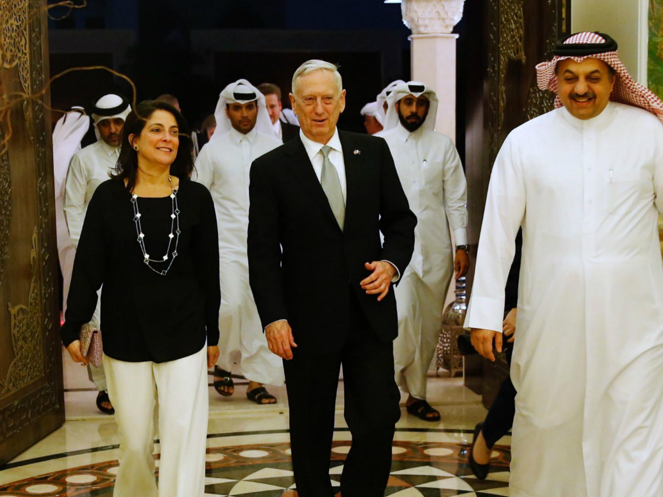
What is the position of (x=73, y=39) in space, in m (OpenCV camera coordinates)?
(-2.76, -2.24, 11.21)

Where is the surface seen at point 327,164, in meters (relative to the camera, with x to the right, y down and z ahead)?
(-0.01, -0.29, 3.56)

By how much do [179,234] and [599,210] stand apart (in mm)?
1361

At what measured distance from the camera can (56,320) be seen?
18.6ft

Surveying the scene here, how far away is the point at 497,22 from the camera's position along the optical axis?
5568 mm

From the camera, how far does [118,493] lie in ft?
11.4

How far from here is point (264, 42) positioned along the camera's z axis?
11.7 meters

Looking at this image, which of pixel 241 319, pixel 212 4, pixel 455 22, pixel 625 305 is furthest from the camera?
pixel 212 4

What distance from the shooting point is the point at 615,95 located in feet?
11.5

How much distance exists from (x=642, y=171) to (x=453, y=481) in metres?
1.75

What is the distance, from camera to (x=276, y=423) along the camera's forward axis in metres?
5.68

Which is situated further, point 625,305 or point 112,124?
point 112,124

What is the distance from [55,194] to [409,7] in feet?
13.2

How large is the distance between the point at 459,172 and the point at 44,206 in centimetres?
228

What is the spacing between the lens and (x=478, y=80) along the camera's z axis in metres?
6.22

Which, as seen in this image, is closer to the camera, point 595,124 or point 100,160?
point 595,124

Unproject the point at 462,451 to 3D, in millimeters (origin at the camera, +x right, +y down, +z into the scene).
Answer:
(631, 980, 4948)

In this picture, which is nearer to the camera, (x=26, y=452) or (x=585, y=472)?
(x=585, y=472)

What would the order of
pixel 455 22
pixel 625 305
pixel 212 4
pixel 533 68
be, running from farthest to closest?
1. pixel 212 4
2. pixel 455 22
3. pixel 533 68
4. pixel 625 305

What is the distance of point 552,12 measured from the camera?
4858 mm

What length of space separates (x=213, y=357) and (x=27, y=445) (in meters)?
2.19

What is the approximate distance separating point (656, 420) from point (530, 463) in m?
0.51

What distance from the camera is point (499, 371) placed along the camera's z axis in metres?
5.73
